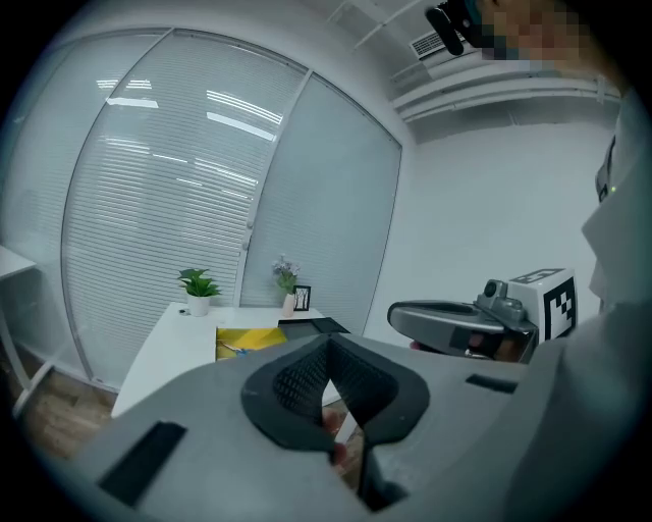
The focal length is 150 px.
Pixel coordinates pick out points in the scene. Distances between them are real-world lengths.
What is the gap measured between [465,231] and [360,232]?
84.1 centimetres

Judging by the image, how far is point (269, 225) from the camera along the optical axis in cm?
78.5

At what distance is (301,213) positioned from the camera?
2.857ft

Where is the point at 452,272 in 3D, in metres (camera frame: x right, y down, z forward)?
(0.948, 0.093, 0.972)

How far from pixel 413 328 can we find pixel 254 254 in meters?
0.793

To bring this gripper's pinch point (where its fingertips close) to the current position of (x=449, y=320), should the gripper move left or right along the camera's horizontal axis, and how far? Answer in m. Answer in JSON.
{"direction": "right", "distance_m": 0.091}

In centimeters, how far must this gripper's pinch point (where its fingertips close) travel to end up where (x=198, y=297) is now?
65.8

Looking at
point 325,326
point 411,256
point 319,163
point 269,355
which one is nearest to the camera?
point 269,355

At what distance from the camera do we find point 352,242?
1.119 m

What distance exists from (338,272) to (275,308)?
1.613 feet

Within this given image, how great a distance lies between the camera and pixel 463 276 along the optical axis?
0.917m

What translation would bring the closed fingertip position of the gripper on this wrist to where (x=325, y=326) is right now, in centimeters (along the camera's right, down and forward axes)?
(-1.5, 22.2, 49.8)

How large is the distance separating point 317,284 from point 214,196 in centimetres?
77.8

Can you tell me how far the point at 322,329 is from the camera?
1.899 ft

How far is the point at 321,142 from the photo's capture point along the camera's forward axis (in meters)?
0.856

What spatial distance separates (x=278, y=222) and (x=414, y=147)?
5.617ft

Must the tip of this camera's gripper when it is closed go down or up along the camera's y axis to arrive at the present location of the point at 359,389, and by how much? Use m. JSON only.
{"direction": "down", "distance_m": 0.017}

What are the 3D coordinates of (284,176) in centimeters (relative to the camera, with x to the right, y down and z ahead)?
(-23.6, -46.7, 78.1)

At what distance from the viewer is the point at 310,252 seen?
0.943 meters

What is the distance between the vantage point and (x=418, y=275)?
1145 millimetres

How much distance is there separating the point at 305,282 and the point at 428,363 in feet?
3.034

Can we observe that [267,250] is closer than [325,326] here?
No

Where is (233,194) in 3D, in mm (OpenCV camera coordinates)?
(-462, -328, 659)

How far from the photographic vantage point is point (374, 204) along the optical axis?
1.187 meters

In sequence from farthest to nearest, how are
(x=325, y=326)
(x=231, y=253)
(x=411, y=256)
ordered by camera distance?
(x=411, y=256) > (x=231, y=253) > (x=325, y=326)

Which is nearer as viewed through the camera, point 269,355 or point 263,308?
point 269,355
